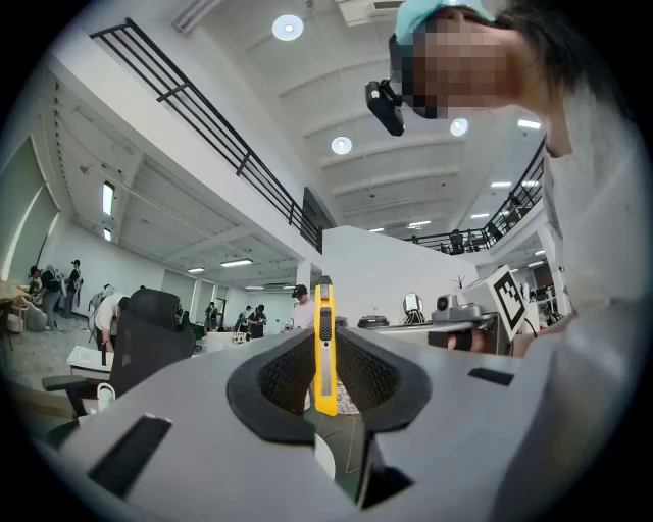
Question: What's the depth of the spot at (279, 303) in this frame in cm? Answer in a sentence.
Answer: I'd say 558 cm.

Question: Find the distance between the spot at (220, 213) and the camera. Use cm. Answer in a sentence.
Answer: Its depth is about 229 cm.

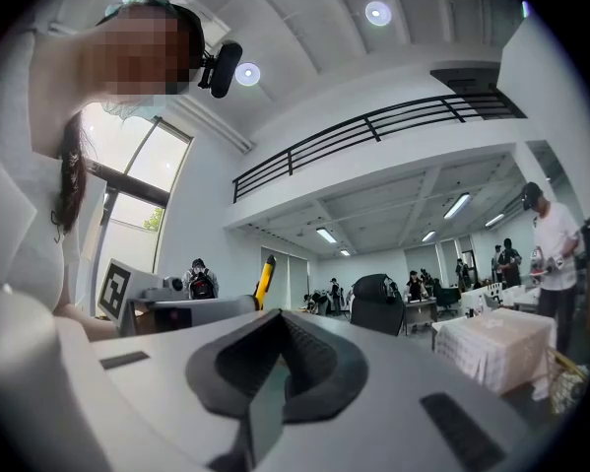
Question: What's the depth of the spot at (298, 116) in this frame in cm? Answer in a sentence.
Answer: I'd say 307 cm.

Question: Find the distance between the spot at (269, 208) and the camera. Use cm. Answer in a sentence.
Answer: Its depth is about 251 cm.

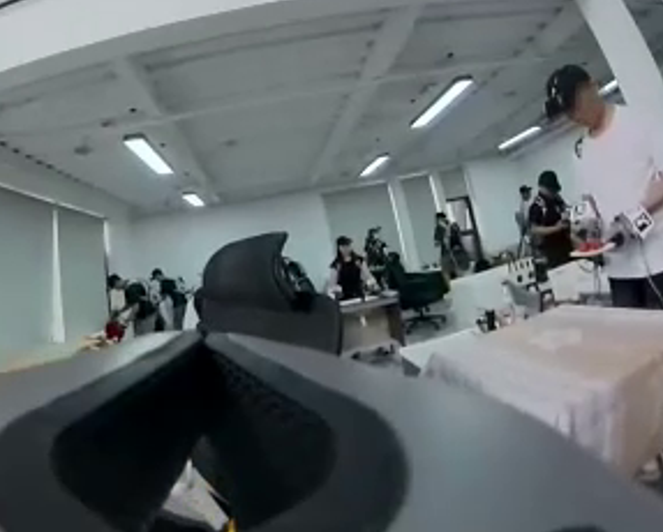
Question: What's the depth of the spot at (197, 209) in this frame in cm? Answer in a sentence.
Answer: I'd say 456 cm.

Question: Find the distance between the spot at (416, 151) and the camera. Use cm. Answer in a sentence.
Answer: Its depth is about 519 cm.

